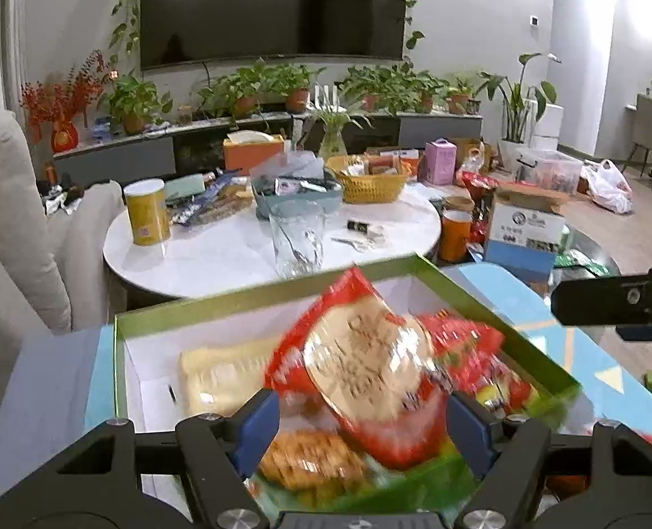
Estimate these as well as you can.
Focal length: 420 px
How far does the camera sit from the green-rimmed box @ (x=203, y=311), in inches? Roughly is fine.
13

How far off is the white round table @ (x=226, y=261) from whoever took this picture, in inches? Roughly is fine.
29

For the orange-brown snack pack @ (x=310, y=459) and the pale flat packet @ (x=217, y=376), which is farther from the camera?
pale flat packet

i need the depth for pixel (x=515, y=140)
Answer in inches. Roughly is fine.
111

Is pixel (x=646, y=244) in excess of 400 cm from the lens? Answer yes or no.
no

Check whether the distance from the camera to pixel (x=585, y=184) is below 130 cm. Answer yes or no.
no

